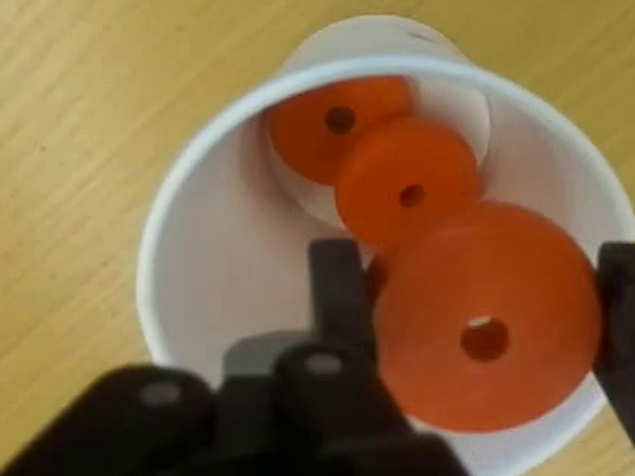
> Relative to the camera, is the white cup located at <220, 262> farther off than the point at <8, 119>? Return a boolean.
False
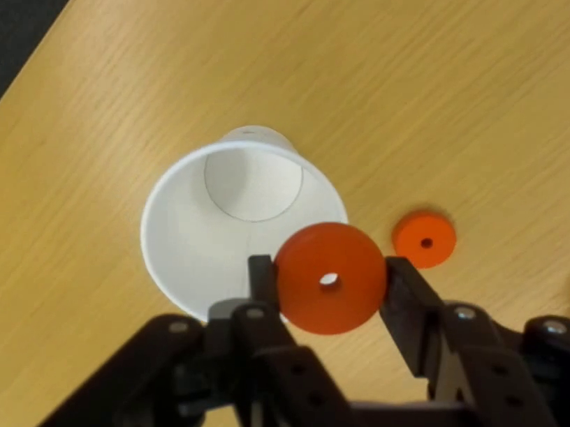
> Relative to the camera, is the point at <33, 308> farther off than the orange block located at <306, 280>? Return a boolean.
True
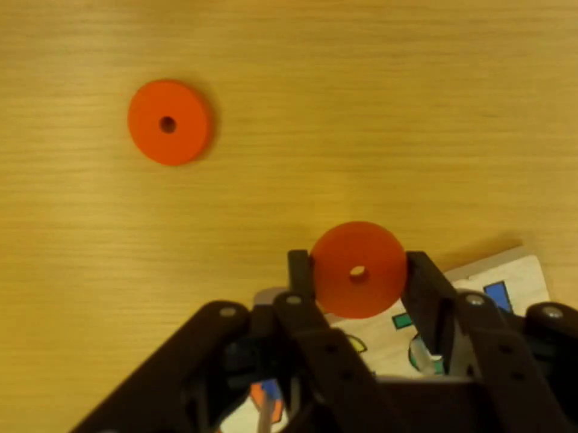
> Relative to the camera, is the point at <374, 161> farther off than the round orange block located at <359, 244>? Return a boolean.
True
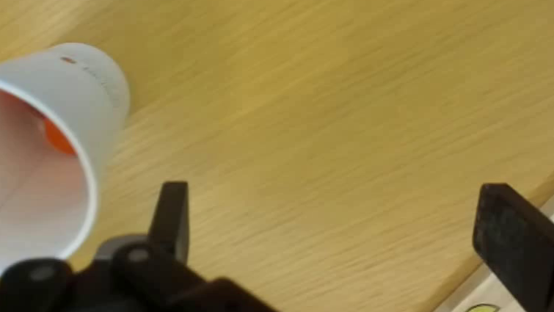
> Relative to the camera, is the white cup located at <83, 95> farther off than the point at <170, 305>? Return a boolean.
True
